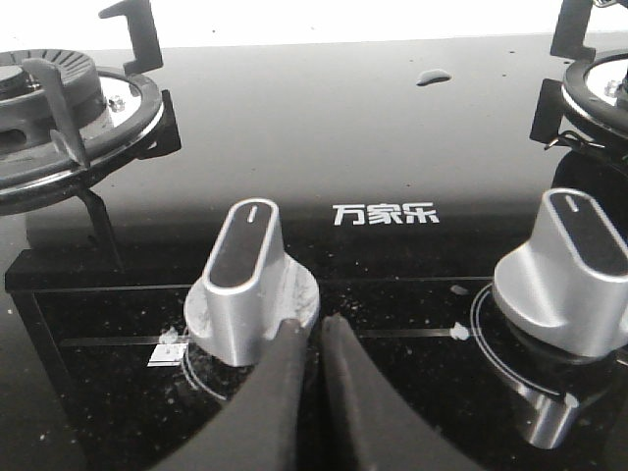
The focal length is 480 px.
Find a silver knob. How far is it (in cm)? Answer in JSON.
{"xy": [251, 287], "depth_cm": 13.7}
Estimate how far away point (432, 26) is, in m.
0.528
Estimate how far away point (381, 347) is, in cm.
16.6
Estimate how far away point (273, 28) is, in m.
0.529
